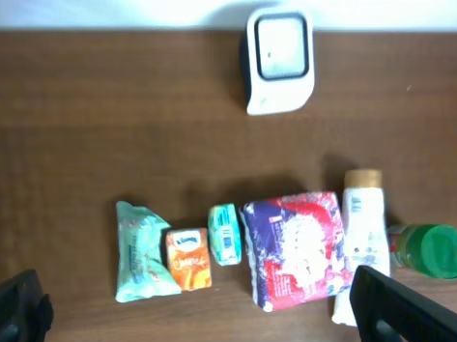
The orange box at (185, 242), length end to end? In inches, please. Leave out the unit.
3.0

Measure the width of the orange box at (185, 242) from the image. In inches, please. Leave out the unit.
2.1

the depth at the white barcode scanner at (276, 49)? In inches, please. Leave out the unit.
16.2

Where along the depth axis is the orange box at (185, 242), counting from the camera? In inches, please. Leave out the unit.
16.2

